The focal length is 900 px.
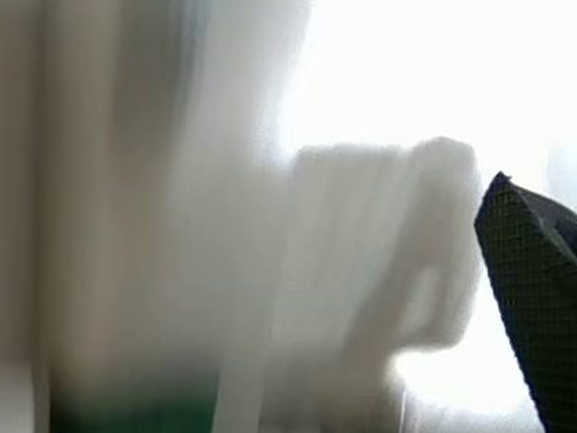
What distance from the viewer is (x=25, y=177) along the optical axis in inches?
5.17

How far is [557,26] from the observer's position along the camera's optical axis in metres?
0.139

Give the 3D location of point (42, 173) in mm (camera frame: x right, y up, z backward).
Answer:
(-37, 7, -131)

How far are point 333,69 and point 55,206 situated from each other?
0.045 m

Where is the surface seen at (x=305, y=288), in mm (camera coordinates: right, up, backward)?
(2, -12, -151)

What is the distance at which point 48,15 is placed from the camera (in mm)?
121

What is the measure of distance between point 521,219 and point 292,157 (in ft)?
0.114

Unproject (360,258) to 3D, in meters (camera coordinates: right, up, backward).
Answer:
(0.011, -0.007, -0.151)

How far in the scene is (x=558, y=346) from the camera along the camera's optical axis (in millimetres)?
109

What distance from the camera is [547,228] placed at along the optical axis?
0.115 m

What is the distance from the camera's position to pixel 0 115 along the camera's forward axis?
0.126 m

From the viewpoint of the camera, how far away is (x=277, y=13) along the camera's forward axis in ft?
0.413

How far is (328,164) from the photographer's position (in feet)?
0.462

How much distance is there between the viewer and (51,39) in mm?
122
